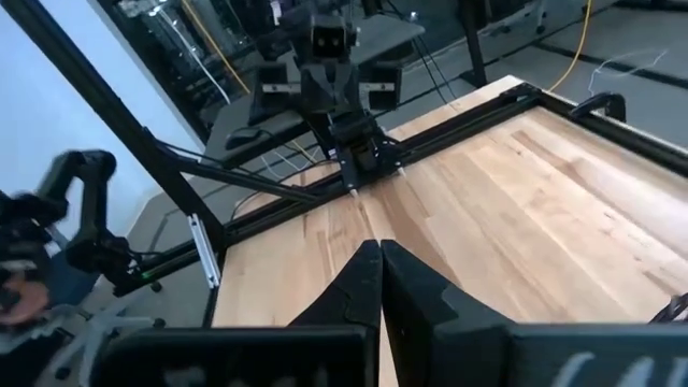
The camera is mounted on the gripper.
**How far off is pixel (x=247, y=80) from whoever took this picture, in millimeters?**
Pixel (x=247, y=80) sits about 3458 mm away.

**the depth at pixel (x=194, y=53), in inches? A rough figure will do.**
Maybe 130 in.

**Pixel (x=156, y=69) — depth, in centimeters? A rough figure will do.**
328 cm or so.

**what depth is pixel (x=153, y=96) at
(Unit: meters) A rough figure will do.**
Maybe 3.22 m.

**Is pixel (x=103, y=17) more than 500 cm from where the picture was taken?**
nope

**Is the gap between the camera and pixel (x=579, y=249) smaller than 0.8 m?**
yep

